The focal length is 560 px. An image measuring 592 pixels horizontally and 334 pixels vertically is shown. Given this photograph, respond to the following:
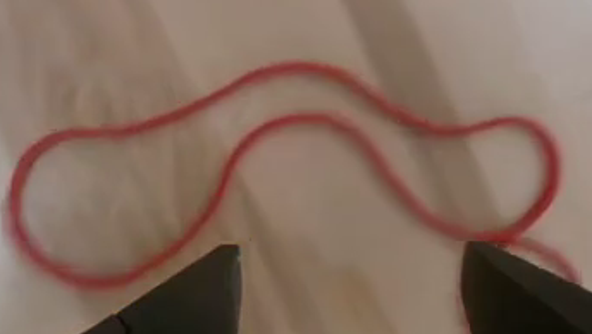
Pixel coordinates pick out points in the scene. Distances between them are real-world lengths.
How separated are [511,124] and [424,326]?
60 mm

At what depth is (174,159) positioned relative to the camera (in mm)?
137

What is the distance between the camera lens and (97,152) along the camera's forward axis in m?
0.134

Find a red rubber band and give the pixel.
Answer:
[302, 119]

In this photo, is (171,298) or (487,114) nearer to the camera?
(171,298)

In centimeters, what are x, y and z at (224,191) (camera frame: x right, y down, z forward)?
(-1.8, 0.6, 13.9)

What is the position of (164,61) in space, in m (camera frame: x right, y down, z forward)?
(-0.032, -0.026, 0.137)

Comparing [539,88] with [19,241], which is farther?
[539,88]

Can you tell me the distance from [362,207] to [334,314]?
0.028 meters

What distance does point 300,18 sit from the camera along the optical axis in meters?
0.143

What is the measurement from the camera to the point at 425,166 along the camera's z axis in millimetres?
148

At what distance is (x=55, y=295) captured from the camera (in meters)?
0.133

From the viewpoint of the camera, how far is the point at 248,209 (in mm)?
140

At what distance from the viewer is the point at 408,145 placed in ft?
0.483

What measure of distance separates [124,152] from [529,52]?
0.365 feet

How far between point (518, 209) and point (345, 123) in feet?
0.179

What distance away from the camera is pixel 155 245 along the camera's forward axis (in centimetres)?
13.6

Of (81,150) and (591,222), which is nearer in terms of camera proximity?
(81,150)
